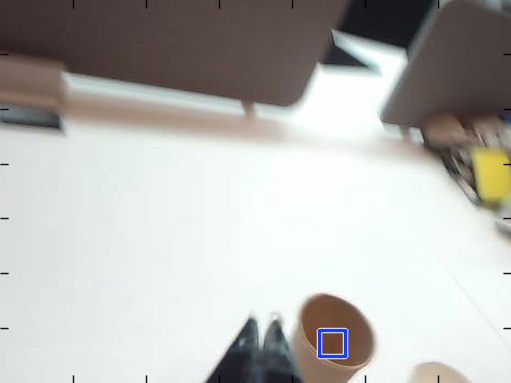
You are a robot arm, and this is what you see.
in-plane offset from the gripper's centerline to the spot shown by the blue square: right: 2.8 cm and down: 30.5 cm
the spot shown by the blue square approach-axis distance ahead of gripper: 24.4 cm
